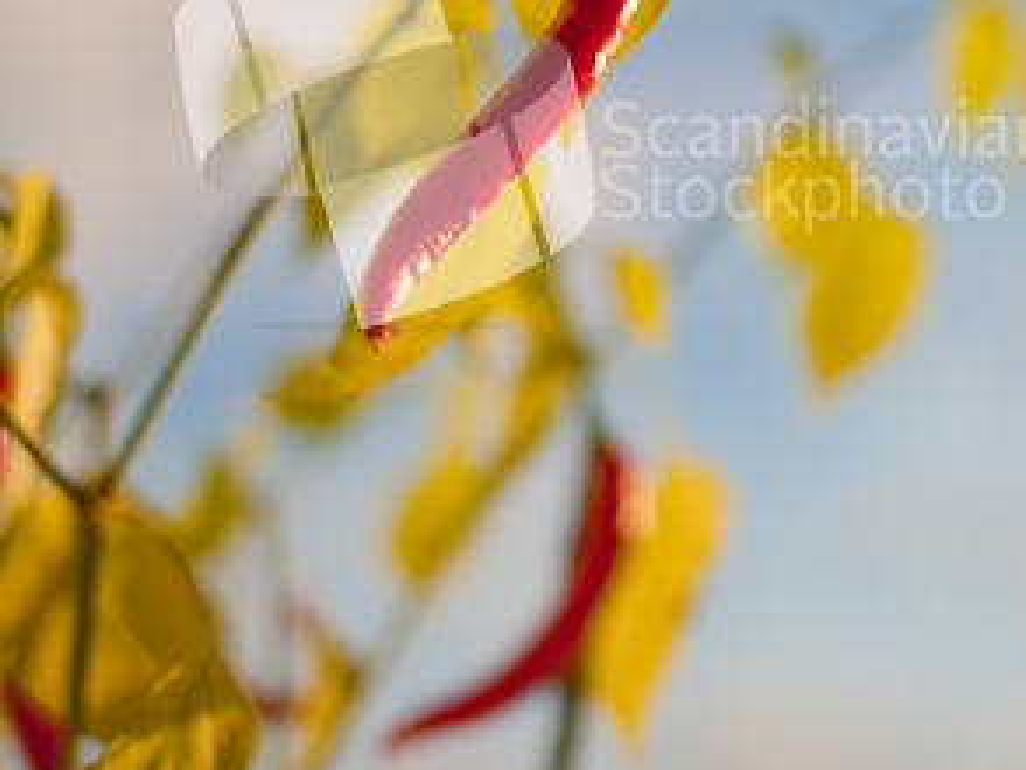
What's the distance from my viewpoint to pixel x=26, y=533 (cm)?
about 43.4 centimeters
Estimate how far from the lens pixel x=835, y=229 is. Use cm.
about 52.8 centimeters
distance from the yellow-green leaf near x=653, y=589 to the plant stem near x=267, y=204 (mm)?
about 200 millimeters
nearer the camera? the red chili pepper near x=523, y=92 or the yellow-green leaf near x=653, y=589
the red chili pepper
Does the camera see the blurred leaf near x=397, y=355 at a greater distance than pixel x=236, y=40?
nope
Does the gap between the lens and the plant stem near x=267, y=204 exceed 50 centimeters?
nope
